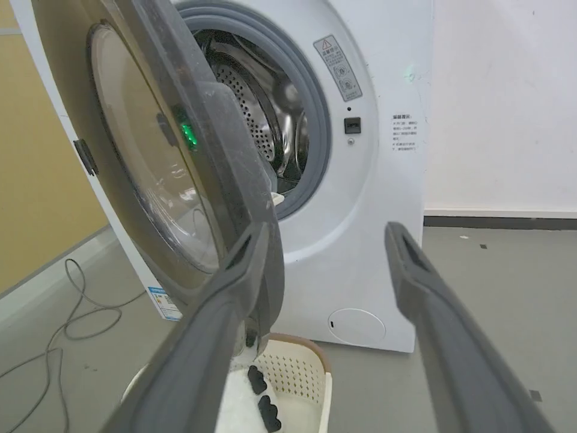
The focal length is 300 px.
**Question:** Point to the grey gasket.
**Answer:** <316, 126>

**Question:** Can you see the steel drum? (yes/no)
**Answer:** Yes

